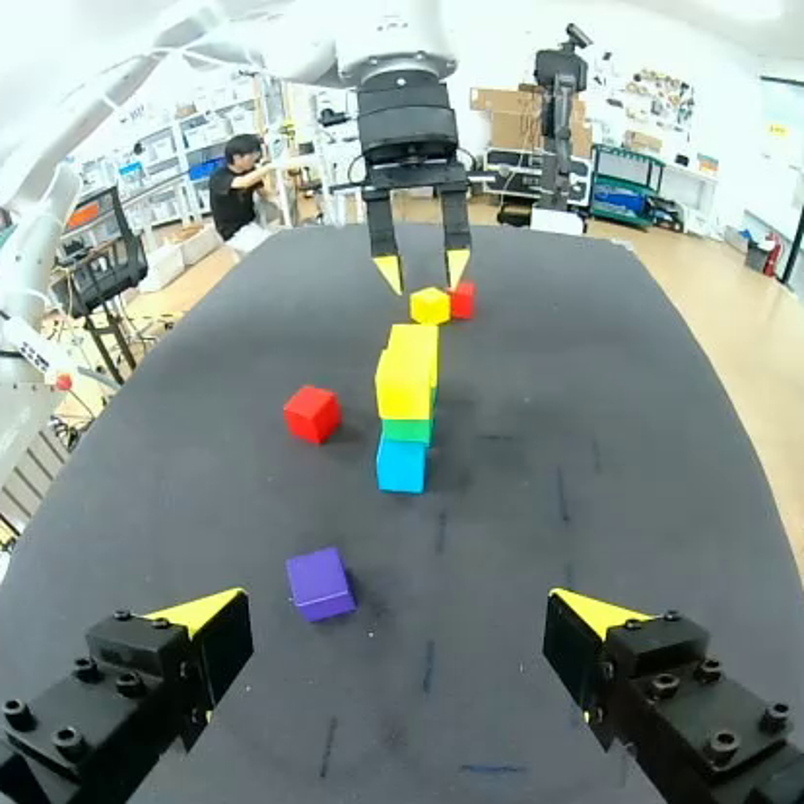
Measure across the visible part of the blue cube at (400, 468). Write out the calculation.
Real size ≈ 3.5 cm
Endpoints: (399, 492), (402, 441)
Size in the image = √((402 - 399)² + (492 - 441)²) = 51 px
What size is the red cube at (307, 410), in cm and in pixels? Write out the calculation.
Real size ≈ 4.1 cm
Endpoints: (290, 401), (337, 425)
Size in the image = √((337 - 290)² + (425 - 401)²) = 53 px
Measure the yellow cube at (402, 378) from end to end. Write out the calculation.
Real size ≈ 3.9 cm
Endpoints: (402, 352), (402, 418)
Size in the image = 418 - 352 = 66 px
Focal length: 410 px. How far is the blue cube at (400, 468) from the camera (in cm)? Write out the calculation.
Distance from the camera = focal length × real size / size in the image = 410 × 3.5 / 51 = 28.1 cm
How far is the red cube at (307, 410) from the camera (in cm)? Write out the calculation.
Distance from the camera = focal length × real size / size in the image = 410 × 4.1 / 53 = 31.7 cm
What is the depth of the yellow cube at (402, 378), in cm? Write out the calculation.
Distance from the camera = focal length × real size / size in the image = 410 × 3.9 / 66 = 24.2 cm
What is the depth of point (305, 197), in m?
3.350
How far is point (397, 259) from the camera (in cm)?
31.5
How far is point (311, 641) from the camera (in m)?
0.214
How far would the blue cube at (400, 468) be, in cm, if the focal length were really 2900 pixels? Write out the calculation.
Distance from the camera = focal length × real size / size in the image = 2900 × 3.5 / 51 = 199.0 cm
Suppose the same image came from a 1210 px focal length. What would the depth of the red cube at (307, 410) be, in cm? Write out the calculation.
Distance from the camera = focal length × real size / size in the image = 1210 × 4.1 / 53 = 93.6 cm
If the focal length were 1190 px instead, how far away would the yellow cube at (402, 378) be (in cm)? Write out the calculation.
Distance from the camera = focal length × real size / size in the image = 1190 × 3.9 / 66 = 70.3 cm
